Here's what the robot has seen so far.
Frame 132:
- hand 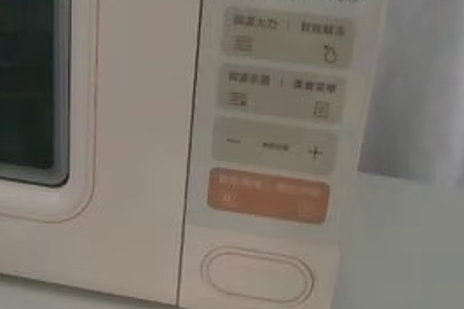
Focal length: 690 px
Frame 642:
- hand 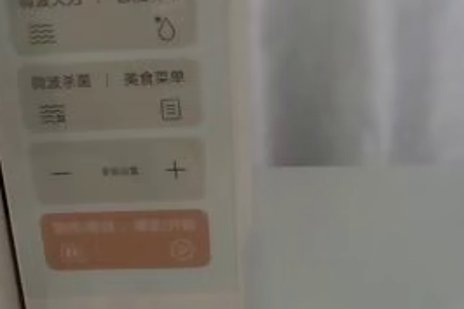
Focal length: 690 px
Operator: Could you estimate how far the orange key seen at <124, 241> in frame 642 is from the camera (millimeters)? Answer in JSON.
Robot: {"estimate_mm": 242}
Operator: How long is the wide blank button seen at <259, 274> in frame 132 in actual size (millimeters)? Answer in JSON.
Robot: {"estimate_mm": 59}
